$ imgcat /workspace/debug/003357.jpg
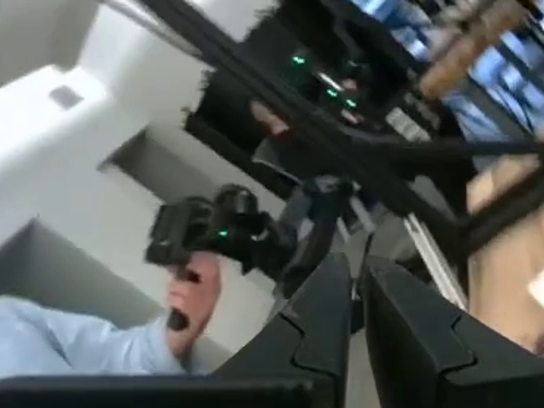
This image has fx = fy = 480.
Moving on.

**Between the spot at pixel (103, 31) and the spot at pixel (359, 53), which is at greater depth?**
spot at pixel (103, 31)

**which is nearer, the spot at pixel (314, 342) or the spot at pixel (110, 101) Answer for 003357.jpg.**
spot at pixel (314, 342)

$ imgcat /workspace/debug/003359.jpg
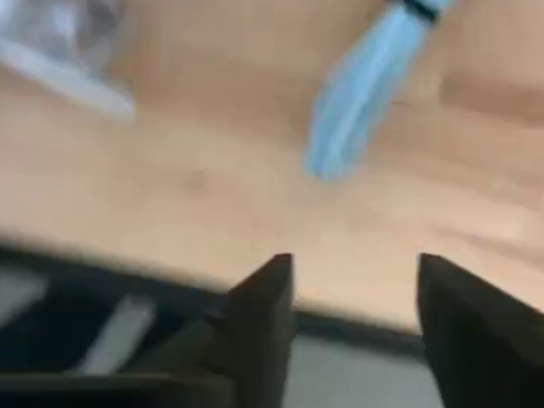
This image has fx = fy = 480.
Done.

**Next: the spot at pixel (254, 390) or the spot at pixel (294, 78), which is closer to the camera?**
spot at pixel (254, 390)

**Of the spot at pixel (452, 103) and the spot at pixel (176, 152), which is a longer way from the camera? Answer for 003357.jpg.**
spot at pixel (176, 152)

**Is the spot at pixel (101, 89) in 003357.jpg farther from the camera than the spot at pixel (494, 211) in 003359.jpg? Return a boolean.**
true

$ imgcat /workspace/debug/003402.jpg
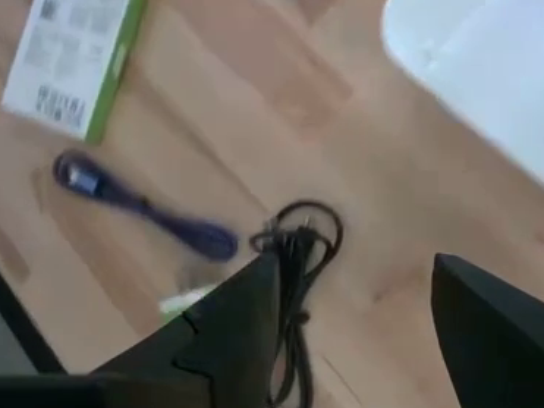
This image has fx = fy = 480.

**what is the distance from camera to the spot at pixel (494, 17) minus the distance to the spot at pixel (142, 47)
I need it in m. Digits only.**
-0.09

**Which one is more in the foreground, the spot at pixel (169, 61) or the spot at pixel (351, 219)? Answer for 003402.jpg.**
spot at pixel (351, 219)

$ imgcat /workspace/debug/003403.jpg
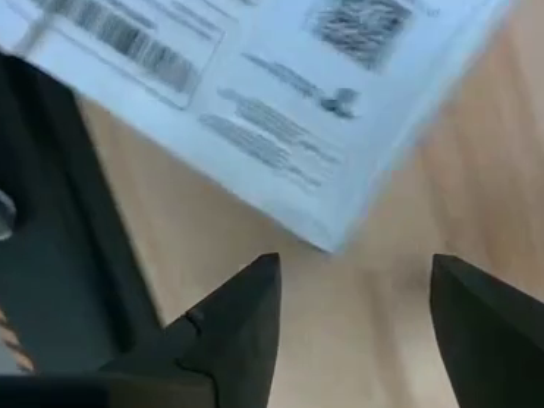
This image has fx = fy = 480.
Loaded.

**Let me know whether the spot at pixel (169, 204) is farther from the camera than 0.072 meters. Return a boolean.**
true

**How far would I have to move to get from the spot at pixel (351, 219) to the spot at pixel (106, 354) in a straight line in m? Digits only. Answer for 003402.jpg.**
0.18

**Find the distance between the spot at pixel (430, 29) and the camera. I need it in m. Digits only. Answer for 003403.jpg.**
0.09

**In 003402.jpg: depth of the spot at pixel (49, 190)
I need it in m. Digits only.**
0.35

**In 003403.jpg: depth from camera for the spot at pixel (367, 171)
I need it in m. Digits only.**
0.09

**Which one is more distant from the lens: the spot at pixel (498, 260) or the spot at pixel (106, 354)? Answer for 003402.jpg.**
spot at pixel (106, 354)

